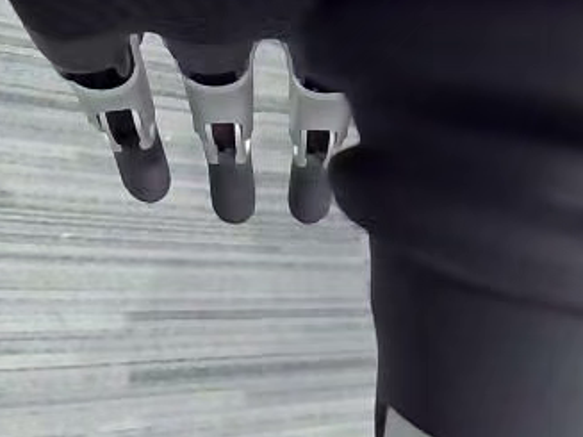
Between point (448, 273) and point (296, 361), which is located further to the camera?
point (296, 361)

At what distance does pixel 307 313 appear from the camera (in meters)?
0.649

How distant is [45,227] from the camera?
1.911 feet

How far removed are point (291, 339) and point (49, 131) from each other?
0.349m

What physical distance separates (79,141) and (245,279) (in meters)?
0.234

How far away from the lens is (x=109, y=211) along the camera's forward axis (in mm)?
610

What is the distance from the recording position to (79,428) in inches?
21.04

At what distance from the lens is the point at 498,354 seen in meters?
0.056

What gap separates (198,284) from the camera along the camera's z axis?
61.8 cm

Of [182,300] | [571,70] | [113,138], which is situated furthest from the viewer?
[182,300]

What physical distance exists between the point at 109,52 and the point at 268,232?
0.555m

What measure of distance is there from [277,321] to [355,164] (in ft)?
1.915

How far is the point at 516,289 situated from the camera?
0.054m

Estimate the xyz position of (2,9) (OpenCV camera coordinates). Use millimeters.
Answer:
(-310, -221, 645)

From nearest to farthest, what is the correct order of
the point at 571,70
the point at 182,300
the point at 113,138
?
1. the point at 571,70
2. the point at 113,138
3. the point at 182,300

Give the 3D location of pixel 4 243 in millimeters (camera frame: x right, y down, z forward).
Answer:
(-286, 28, 565)

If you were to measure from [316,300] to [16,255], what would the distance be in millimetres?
326

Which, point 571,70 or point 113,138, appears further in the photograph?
point 113,138

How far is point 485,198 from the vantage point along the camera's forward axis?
2.09 inches

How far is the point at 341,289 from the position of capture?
2.212 ft

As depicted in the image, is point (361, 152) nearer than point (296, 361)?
Yes

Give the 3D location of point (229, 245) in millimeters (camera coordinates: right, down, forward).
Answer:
(-73, 34, 644)

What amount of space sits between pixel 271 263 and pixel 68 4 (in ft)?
1.874
